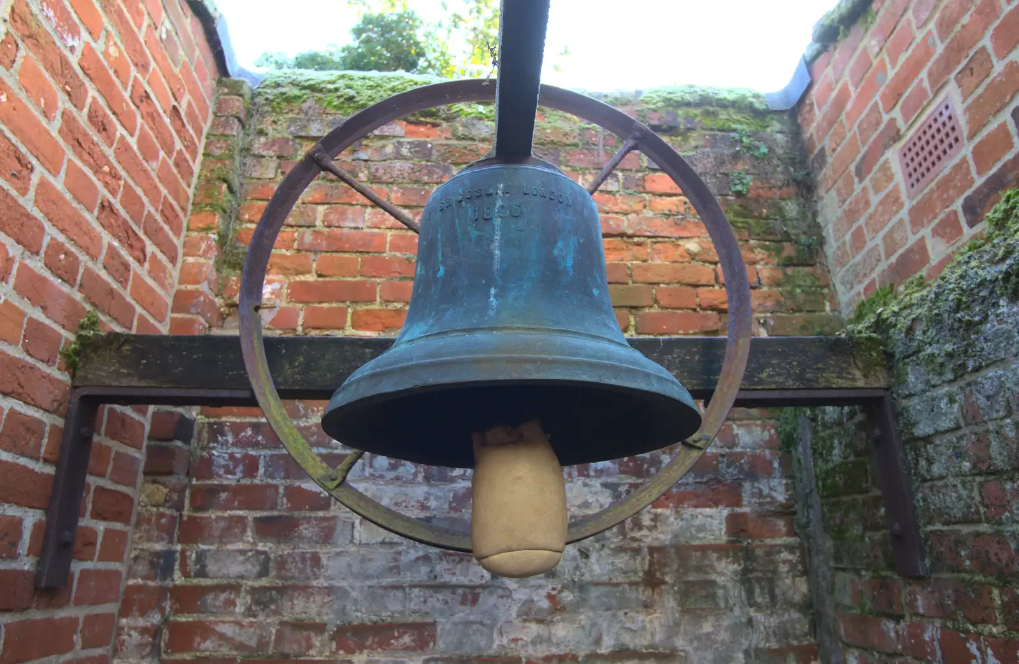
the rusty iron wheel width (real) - 0.9m
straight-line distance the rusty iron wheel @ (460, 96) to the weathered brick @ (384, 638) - 1.1m
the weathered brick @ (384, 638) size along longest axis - 0.2m
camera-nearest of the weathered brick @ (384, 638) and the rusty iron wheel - the rusty iron wheel
